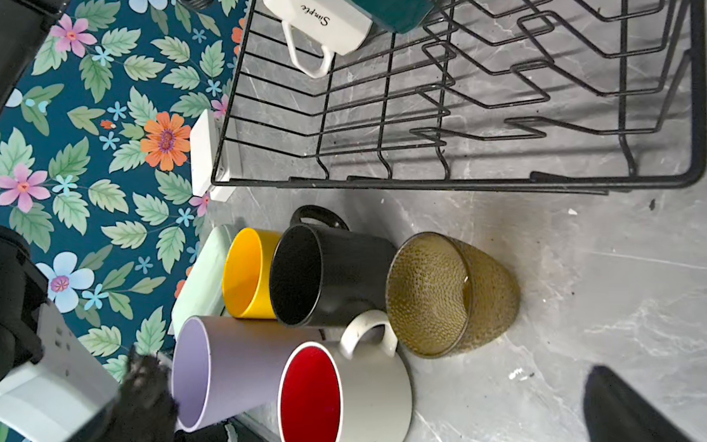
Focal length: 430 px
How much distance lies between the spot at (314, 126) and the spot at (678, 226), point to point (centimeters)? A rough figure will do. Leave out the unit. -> 41
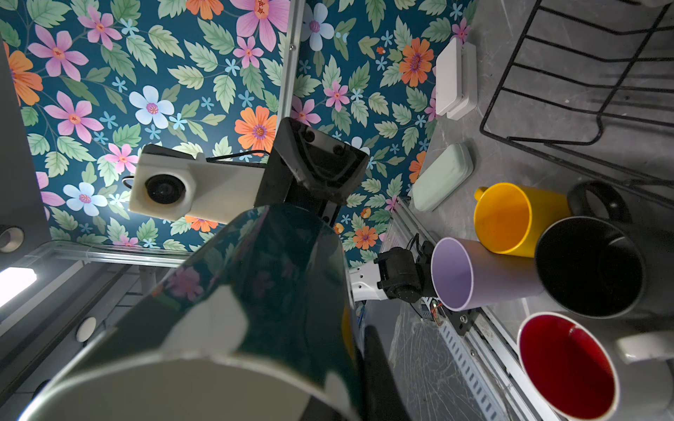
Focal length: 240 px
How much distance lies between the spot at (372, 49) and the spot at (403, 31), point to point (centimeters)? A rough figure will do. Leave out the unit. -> 8
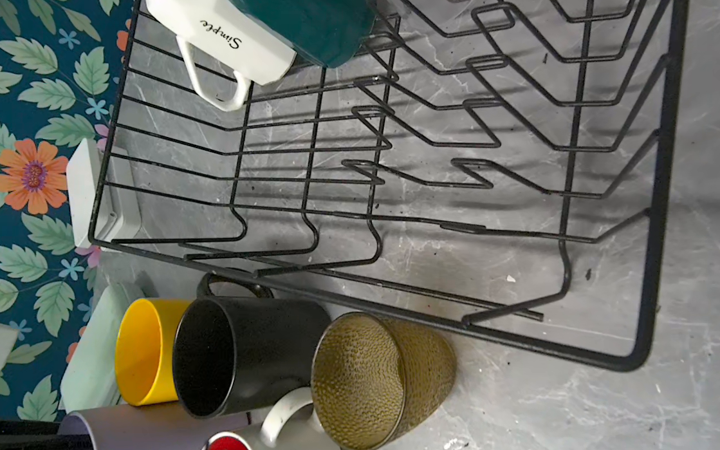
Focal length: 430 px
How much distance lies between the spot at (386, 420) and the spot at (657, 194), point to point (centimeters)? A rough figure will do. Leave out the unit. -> 21
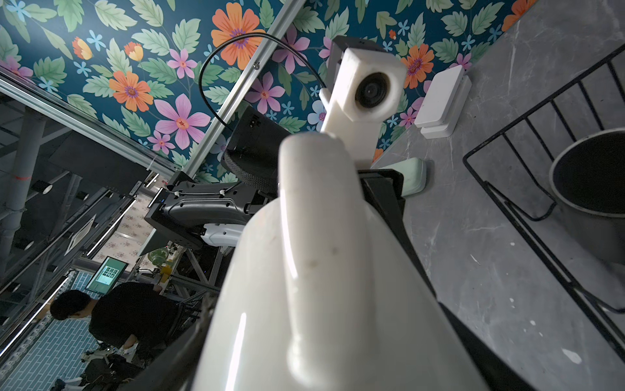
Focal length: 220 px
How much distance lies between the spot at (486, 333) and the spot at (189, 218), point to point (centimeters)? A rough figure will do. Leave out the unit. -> 44
